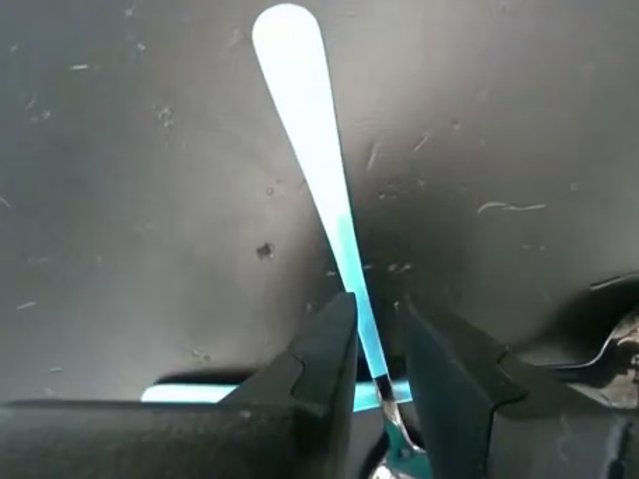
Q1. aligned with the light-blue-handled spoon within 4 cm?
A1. No.

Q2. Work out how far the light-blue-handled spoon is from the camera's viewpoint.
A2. 12.2 cm.

